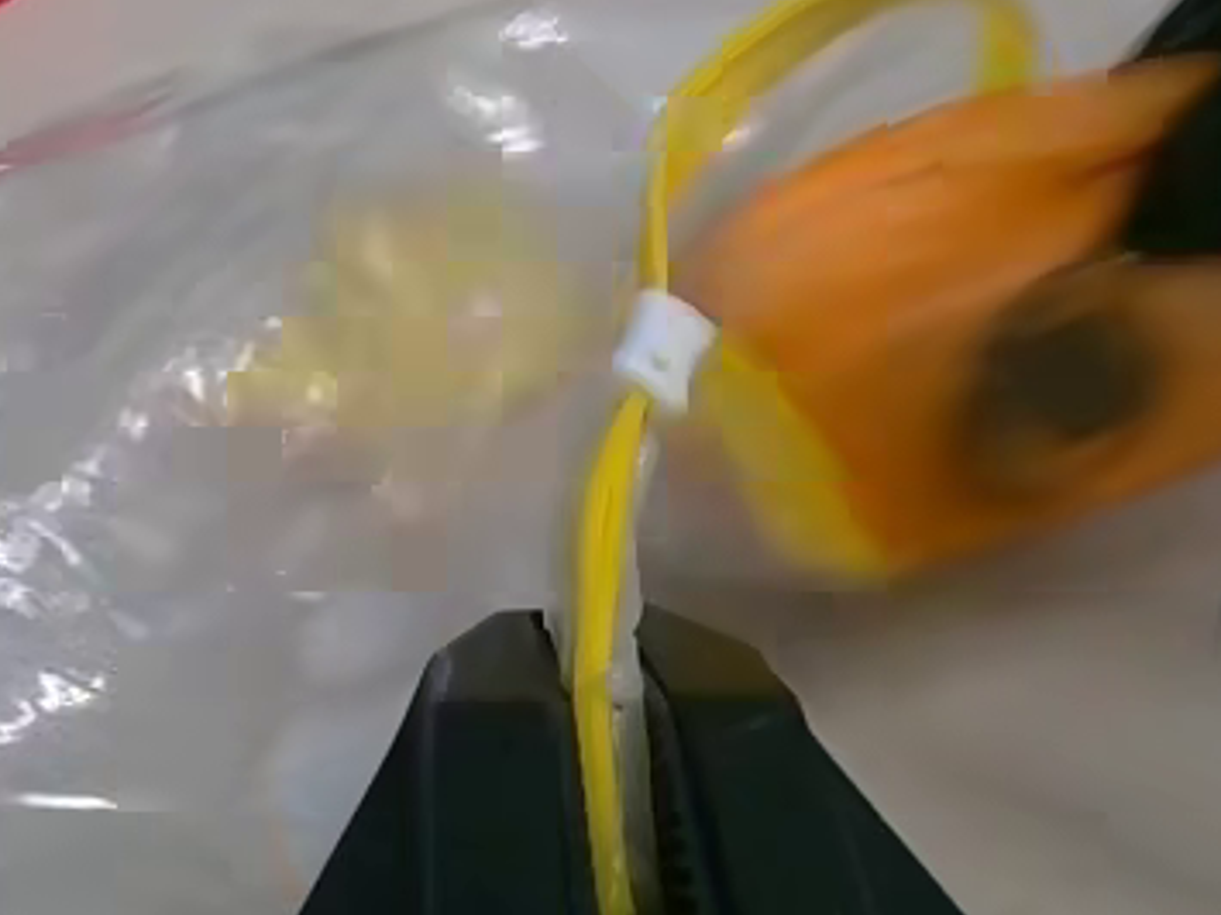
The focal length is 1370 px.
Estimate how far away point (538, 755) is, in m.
0.07
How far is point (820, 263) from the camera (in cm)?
13.6
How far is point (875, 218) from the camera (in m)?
0.14
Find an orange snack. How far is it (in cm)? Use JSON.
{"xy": [1009, 380], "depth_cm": 13.2}
